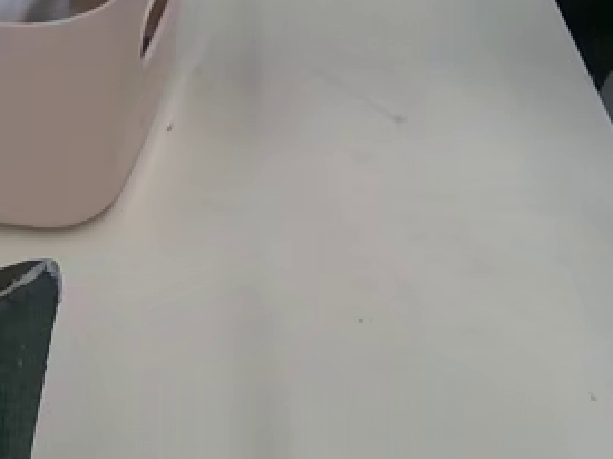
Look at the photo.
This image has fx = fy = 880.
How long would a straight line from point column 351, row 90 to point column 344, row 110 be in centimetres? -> About 1.8 cm, straight-line.
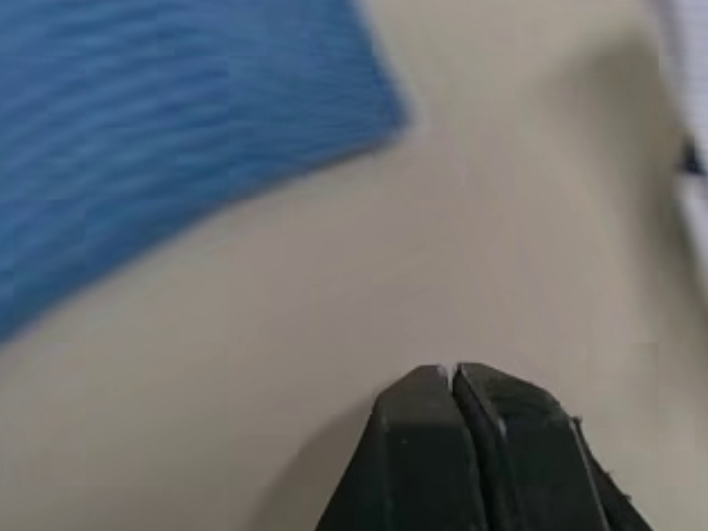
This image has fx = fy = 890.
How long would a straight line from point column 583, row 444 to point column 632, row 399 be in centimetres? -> About 4.2 cm, straight-line.
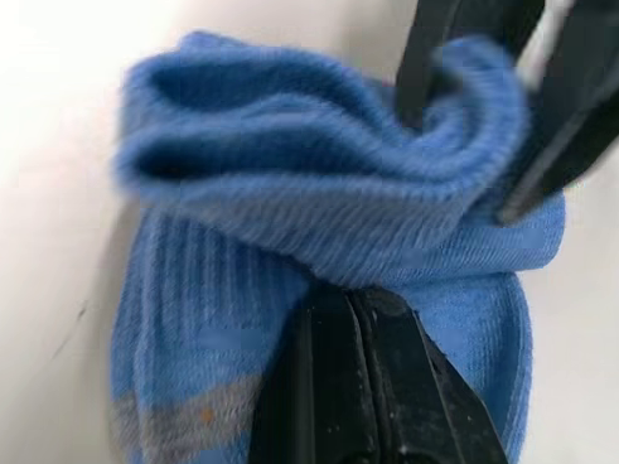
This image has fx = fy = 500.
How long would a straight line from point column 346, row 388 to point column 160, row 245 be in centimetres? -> About 4.1 cm, straight-line.
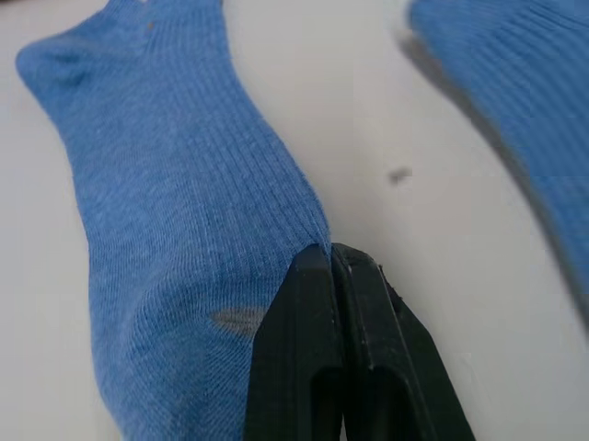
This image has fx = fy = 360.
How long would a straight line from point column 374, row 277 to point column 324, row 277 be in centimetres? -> About 1.0 cm, straight-line.
